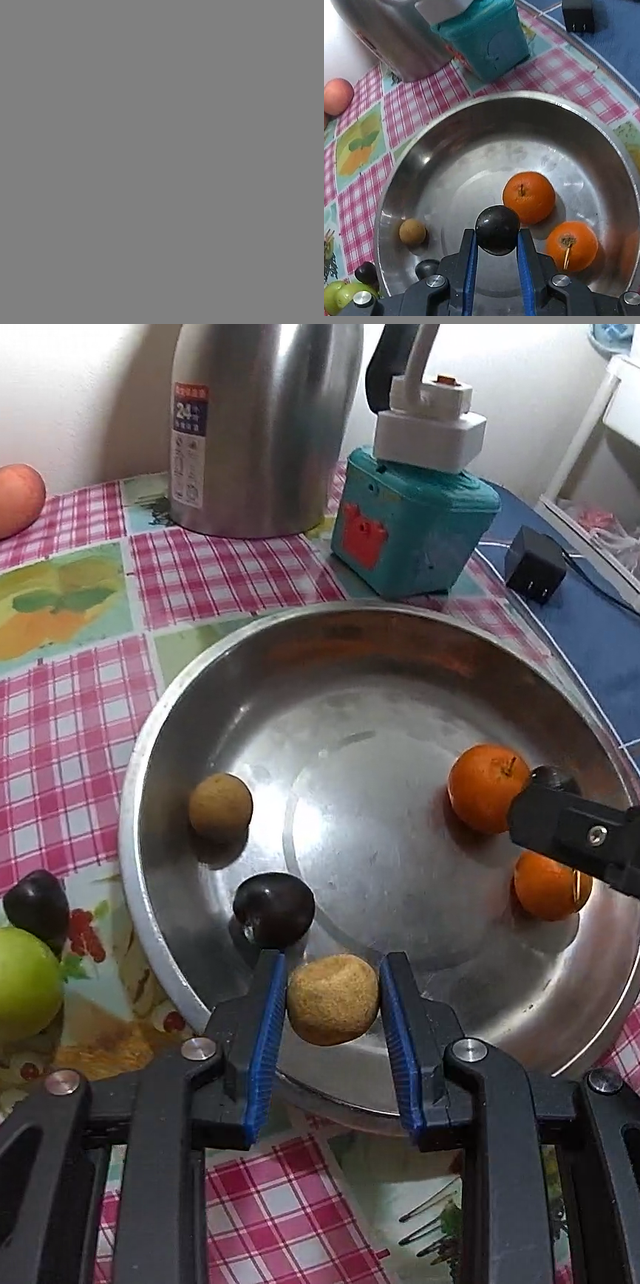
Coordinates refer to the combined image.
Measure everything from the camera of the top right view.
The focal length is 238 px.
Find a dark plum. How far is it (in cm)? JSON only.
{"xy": [497, 231], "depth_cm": 11.3}
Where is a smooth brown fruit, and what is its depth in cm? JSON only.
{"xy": [413, 232], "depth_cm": 20.3}
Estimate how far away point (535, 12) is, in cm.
28.2
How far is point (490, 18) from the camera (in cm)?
18.6
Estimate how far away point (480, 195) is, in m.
0.214
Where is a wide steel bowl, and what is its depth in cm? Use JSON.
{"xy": [464, 165], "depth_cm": 23.0}
